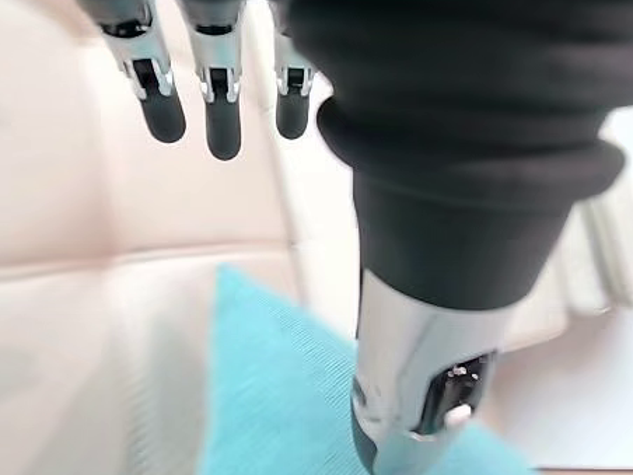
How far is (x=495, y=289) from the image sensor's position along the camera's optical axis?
2.58 inches

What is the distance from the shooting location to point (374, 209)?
6.6 centimetres

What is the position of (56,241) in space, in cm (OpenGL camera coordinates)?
(-17.1, -0.3, -26.8)

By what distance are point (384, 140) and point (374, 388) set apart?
0.183 ft

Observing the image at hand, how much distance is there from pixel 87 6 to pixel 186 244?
0.304 m

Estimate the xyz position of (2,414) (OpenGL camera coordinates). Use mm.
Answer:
(-168, -94, -218)

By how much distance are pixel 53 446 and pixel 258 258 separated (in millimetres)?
270

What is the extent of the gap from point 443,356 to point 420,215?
0.028 m

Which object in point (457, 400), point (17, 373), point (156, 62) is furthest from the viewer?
point (17, 373)

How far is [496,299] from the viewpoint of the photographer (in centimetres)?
6.7

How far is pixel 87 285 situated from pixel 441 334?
278 mm

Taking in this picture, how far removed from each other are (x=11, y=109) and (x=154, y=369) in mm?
203

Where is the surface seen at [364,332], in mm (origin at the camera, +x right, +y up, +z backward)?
(9, -19, -85)

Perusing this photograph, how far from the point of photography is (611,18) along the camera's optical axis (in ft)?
0.159

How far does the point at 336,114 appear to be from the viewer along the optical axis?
0.202 ft

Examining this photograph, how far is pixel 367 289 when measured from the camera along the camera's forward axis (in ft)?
0.256

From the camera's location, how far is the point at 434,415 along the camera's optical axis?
90mm

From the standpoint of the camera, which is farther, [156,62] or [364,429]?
[156,62]

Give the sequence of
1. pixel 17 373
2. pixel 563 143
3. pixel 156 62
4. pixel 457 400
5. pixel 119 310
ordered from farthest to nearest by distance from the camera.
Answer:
pixel 119 310
pixel 17 373
pixel 156 62
pixel 457 400
pixel 563 143

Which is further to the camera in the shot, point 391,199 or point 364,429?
point 364,429

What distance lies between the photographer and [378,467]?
0.110 m

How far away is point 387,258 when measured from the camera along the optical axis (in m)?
0.070

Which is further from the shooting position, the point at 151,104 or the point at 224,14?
the point at 151,104
